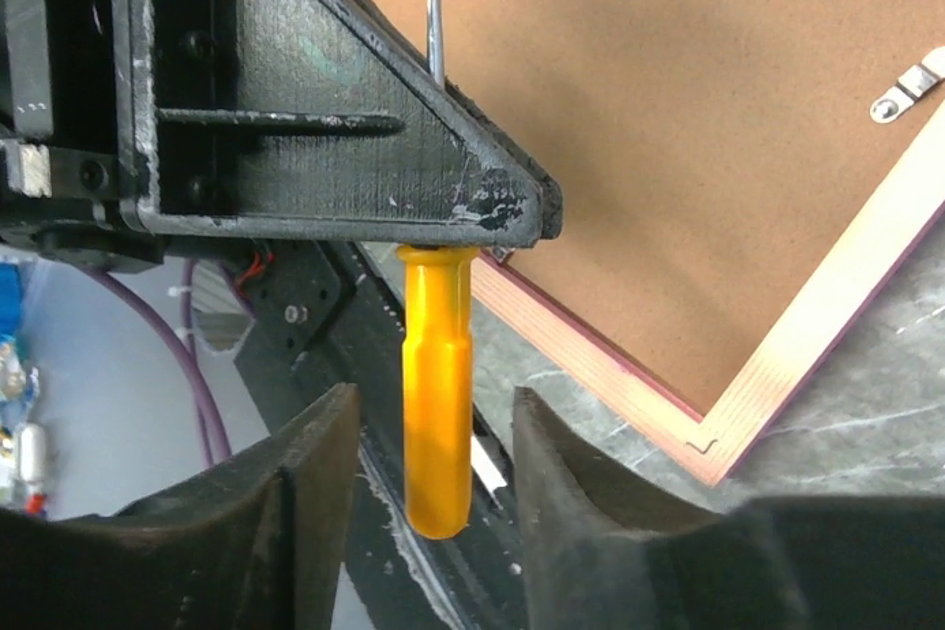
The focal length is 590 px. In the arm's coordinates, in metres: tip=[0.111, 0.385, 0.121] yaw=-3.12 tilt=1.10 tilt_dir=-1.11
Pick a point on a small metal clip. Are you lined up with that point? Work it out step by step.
Small metal clip: pixel (938, 64)
Where the gripper would land if lowered vertically: (598, 388)
Error right in the picture: about 0.101 m
Error up in the picture: about 0.092 m
Picture right, in the arm's axes = (cos(yaw), sin(yaw)) = (cos(-3.12), sin(-3.12)) = (-1.000, -0.022)
Picture up, in the arm's axes = (-sin(yaw), cos(yaw)) = (0.022, -1.000)
Move = error right * picture right + error up * picture up = 0.101 * (-1.000, -0.022) + 0.092 * (0.022, -1.000) = (-0.099, -0.094) m
New position = tip + move = (0.111, 0.385) + (-0.099, -0.094) = (0.012, 0.291) m
Length of the move = sqrt((-0.099)^2 + (-0.094)^2) = 0.137 m
Lined up (within 0.02 m)? 0.137 >= 0.02, so no
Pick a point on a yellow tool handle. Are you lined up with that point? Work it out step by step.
Yellow tool handle: pixel (437, 344)
Where the gripper would land if lowered vertically: (598, 388)
Error right in the picture: about 0.013 m (measured in the arm's xy plane; from this camera angle, the point appears left of the landing spot)
Error up in the picture: about 0.013 m
Picture right, in the arm's axes = (cos(yaw), sin(yaw)) = (cos(-3.12), sin(-3.12)) = (-1.000, -0.022)
Picture up, in the arm's axes = (-sin(yaw), cos(yaw)) = (0.022, -1.000)
Move = error right * picture right + error up * picture up = 0.013 * (-1.000, -0.022) + 0.013 * (0.022, -1.000) = (-0.013, -0.013) m
New position = tip + move = (0.111, 0.385) + (-0.013, -0.013) = (0.098, 0.372) m
Length of the move = sqrt((-0.013)^2 + (-0.013)^2) = 0.018 m
Lined up (within 0.02 m)? 0.018 < 0.02, so yes
